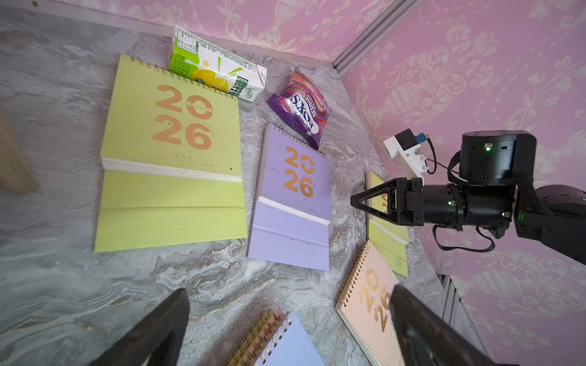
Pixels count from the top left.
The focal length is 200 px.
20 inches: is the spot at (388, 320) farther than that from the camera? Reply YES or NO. NO
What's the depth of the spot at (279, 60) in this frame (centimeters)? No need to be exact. Maybe 47 centimeters.
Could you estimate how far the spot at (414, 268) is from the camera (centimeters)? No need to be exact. Maybe 53 centimeters.
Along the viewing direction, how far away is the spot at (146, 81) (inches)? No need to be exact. The depth is 10 inches.
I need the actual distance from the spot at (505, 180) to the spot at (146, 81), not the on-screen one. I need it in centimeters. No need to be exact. Just about 46 centimeters.
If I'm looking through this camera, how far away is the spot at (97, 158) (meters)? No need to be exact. It's about 0.21 meters away.
